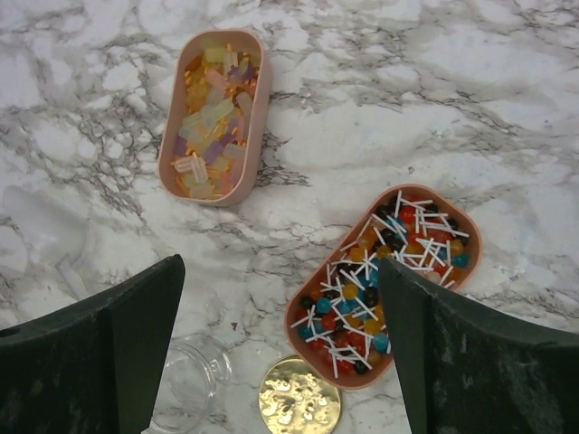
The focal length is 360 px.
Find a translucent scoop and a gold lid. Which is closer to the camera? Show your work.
Translucent scoop: at (55, 234), depth ≈ 45.3 cm
Gold lid: at (298, 402), depth ≈ 34.4 cm
Comparison: 34.4 < 45.3
Answer: gold lid
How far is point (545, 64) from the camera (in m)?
0.340
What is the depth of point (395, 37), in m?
0.379
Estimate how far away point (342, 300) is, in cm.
33.5
